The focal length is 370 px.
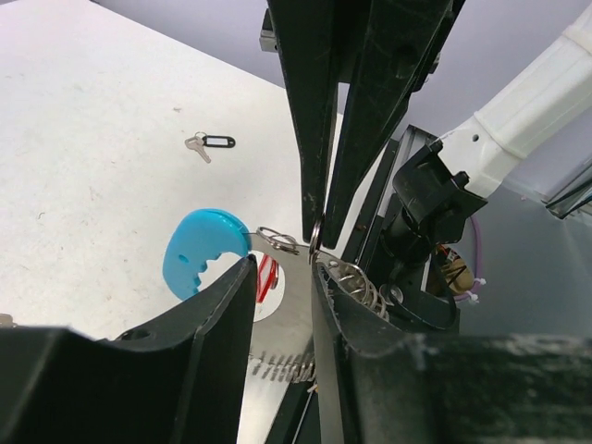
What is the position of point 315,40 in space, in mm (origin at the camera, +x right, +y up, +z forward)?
(6, 55, 108)

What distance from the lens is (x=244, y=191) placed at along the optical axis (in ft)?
1.585

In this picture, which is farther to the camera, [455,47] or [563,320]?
[455,47]

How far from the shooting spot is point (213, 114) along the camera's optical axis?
57.0cm

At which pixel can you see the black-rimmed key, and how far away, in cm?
(211, 142), 52.6 cm

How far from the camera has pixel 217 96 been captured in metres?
0.601

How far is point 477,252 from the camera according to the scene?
0.517 metres

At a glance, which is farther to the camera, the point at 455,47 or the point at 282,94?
the point at 282,94

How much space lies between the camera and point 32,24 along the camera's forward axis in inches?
23.84

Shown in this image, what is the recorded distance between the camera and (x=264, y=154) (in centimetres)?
54.0

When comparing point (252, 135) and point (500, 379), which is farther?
point (252, 135)

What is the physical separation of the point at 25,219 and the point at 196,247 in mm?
323

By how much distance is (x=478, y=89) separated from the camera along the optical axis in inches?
23.44

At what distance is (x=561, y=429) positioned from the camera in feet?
0.094

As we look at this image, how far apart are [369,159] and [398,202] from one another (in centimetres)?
41.5

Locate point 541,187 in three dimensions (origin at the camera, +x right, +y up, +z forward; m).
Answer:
(0.442, 0.069, 0.643)

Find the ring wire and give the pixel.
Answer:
(314, 242)

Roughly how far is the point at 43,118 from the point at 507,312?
65.9 cm

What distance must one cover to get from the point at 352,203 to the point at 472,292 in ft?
0.637
